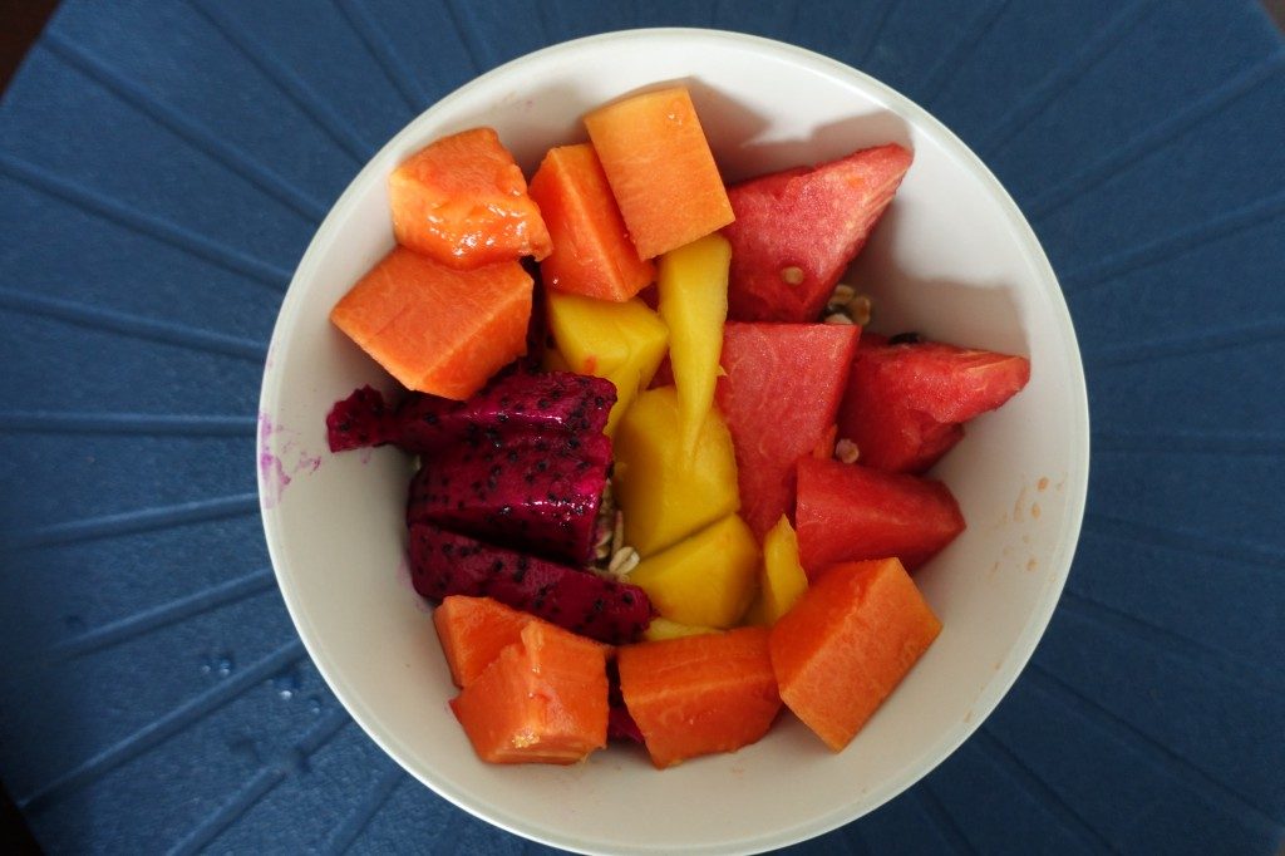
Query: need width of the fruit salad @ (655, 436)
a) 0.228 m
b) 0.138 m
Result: b)
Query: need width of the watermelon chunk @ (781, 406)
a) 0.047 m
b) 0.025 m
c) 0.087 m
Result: b)
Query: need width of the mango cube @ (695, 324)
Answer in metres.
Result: 0.012 m
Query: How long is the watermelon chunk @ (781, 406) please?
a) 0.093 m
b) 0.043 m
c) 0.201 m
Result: b)
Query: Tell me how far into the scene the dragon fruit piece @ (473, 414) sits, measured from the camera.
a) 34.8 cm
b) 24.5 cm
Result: b)
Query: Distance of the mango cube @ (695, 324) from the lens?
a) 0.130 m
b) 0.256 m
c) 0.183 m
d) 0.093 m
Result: b)
